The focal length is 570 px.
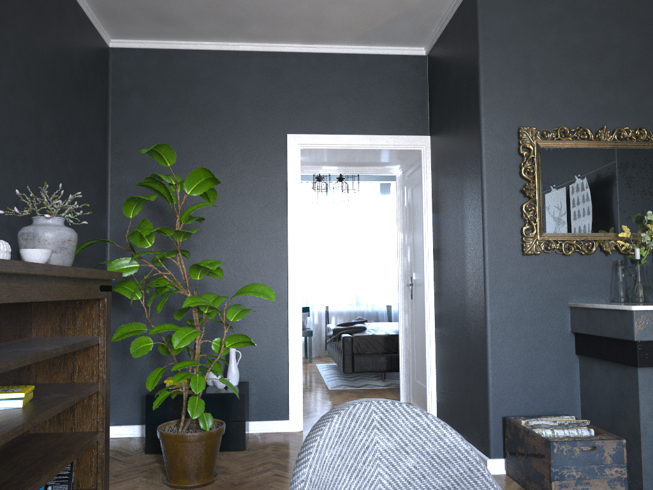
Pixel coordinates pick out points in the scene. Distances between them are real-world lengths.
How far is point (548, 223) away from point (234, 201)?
2280mm

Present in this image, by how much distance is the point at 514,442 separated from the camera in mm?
3108

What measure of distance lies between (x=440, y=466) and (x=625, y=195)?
2.78 meters

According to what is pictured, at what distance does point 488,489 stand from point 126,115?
396 cm

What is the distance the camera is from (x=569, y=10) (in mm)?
3487

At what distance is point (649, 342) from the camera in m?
2.78

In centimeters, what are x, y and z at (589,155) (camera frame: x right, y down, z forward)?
(159, -59, 342)

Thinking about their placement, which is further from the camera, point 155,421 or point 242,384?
point 242,384

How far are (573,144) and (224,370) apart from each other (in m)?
2.87

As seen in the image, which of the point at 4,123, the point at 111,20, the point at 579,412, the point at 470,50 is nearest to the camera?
the point at 4,123

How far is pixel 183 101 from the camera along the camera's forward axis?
173 inches

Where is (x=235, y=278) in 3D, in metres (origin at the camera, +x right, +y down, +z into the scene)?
(-0.70, 0.19, 4.33)

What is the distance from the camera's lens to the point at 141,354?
320 centimetres

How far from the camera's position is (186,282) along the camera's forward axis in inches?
128

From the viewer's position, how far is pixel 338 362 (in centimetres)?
648

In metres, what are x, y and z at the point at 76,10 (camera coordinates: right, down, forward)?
(-1.61, -1.57, 3.65)

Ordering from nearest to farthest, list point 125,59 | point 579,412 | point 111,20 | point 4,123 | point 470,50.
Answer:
point 4,123, point 579,412, point 470,50, point 111,20, point 125,59

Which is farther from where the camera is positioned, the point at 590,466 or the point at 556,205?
the point at 556,205

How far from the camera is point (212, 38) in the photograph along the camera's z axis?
4344mm

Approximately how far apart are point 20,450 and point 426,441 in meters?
2.05

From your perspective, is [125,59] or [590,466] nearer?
[590,466]

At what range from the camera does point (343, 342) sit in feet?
20.1

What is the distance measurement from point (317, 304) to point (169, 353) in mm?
5386
